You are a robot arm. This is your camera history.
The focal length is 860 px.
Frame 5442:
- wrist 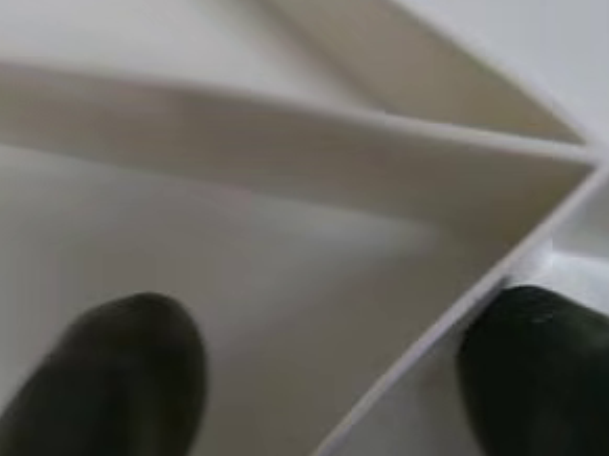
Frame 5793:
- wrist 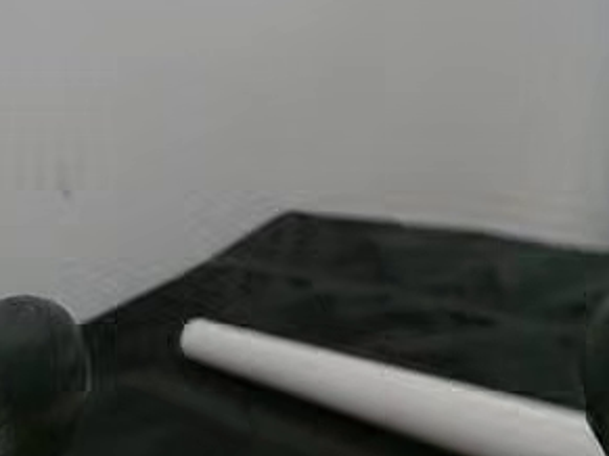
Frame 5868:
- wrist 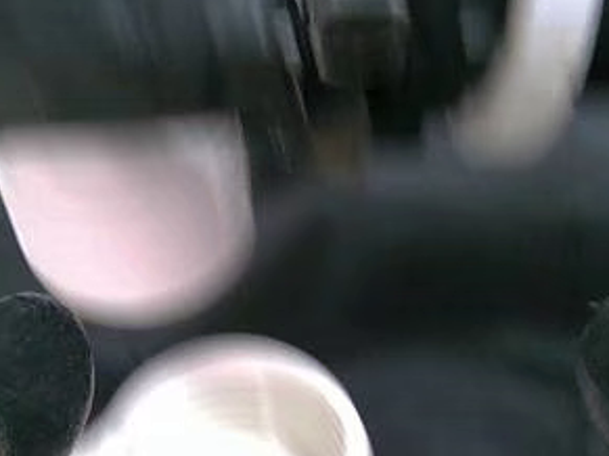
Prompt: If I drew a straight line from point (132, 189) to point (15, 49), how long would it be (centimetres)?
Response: 3.9cm

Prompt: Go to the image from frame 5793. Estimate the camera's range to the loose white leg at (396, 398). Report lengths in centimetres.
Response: 48.0cm

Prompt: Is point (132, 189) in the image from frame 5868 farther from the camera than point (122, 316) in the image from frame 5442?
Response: yes

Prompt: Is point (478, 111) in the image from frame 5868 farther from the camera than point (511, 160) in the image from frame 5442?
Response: yes

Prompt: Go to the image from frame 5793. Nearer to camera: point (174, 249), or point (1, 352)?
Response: point (1, 352)

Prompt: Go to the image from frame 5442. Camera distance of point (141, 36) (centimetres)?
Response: 12.4cm

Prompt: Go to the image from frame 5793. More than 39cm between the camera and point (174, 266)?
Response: yes

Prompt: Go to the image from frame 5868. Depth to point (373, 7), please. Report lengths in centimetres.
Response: 10.8cm

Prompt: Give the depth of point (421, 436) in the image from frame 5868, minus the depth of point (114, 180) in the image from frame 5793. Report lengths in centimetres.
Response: -40.8cm

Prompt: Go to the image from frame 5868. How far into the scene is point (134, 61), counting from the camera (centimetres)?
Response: 10.8cm

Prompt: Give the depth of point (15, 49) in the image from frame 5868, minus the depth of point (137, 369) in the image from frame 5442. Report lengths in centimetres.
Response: 3.1cm

